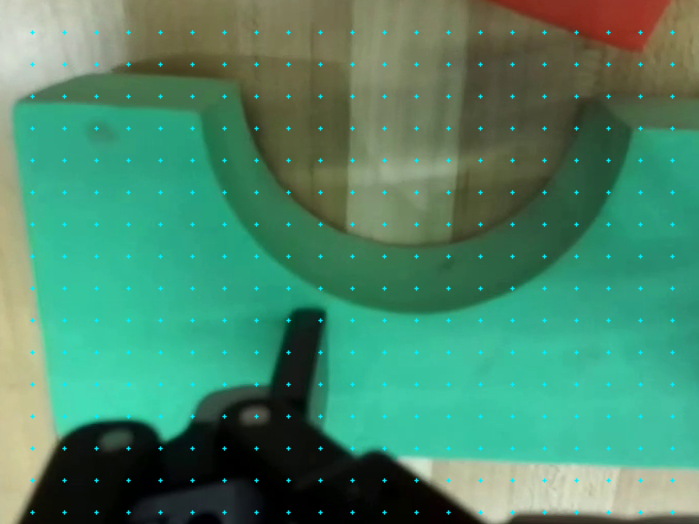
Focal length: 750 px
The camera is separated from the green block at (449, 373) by 16.1 cm.
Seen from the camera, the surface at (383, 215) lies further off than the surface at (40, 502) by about 9.1 cm.
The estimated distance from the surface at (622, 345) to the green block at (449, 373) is 3.7 cm.
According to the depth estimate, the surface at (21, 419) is 22.1 cm from the camera.
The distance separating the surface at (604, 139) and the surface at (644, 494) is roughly 11.0 cm.
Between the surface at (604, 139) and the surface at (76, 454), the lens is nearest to the surface at (76, 454).
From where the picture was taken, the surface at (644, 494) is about 20.7 cm away.
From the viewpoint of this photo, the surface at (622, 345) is 15.5 cm away.
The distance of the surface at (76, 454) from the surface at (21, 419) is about 13.2 cm.
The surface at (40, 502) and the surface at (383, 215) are 11.0 cm apart.
